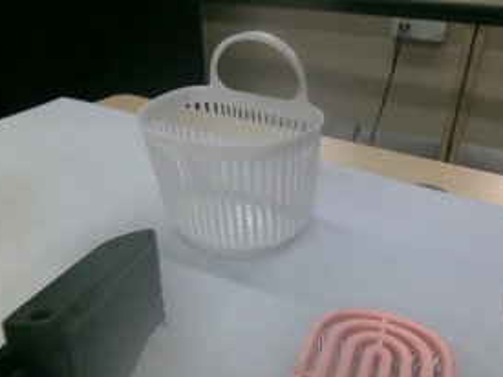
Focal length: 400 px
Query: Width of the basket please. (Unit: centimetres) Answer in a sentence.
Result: It measures about 12.9 cm.
